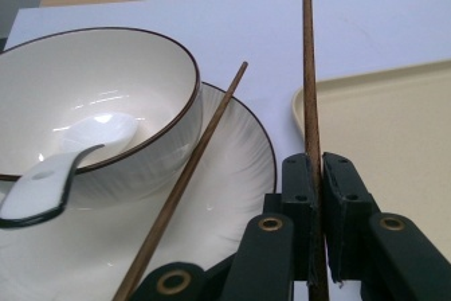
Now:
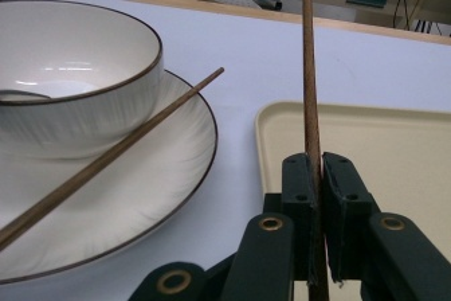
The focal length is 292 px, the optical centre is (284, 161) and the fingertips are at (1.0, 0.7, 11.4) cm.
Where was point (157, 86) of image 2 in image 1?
[203, 105]
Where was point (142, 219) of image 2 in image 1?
[225, 243]
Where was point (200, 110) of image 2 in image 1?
[240, 114]
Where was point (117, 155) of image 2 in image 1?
[184, 187]
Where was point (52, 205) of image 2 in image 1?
[148, 255]
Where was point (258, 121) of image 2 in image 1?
[295, 108]
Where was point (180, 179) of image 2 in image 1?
[245, 192]
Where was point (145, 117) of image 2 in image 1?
[197, 138]
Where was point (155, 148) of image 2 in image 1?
[207, 163]
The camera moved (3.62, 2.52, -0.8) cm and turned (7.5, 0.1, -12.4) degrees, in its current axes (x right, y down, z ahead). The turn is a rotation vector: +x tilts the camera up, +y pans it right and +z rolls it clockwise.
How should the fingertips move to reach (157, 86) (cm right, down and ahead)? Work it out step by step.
In image 1: (203, 105)
Lens distortion: small
With the camera's turn undone = (203, 105) rotated by (-7.5, -0.1, 12.4) degrees = (214, 128)
Shift in x = 214 - 157 = 57 px
Pixels from centre = 214 - 284 = -70 px
Depth = (focal length × move right - pixels from centre × move ahead) / shift = (292 × 3.62 - (-70) × (-0.8)) / 57 = (1057.04 - 56) / 57 = 1001.04 / 57 = 17.6 cm
Right of the camera = (x - centre x) × depth / focal length = (157 - 284) × 17.6 / 292 = -7.7 cm
Down from the camera = (y - centre y) × depth / focal length = (86 - 161) × 17.6 / 292 = -4.5 cm
Offset = (right, down, depth) - fingertips = (-7.7, -4.5, 17.6) - (1.0, 0.7, 11.4) = (-8.7, -5.2, 6.2) cm
Between the fingers? no
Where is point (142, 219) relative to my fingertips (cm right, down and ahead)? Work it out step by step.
In image 1: (225, 243)
Lens distortion: small
With the camera's turn undone = (225, 243) rotated by (-7.5, -0.1, 12.4) degrees = (201, 270)
Shift in x = 201 - 142 = 59 px
Pixels from centre = 201 - 284 = -83 px
Depth = (focal length × move right - pixels from centre × move ahead) / shift = (292 × 3.62 - (-83) × (-0.8)) / 59 = (1057.04 - 66.4) / 59 = 990.64 / 59 = 16.8 cm
Right of the camera = (x - centre x) × depth / focal length = (142 - 284) × 16.8 / 292 = -8.2 cm
Down from the camera = (y - centre y) × depth / focal length = (219 - 161) × 16.8 / 292 = 3.3 cm
Offset = (right, down, depth) - fingertips = (-8.2, 3.3, 16.8) - (1.0, 0.7, 11.4) = (-9.2, 2.6, 5.4) cm
Between the fingers? no
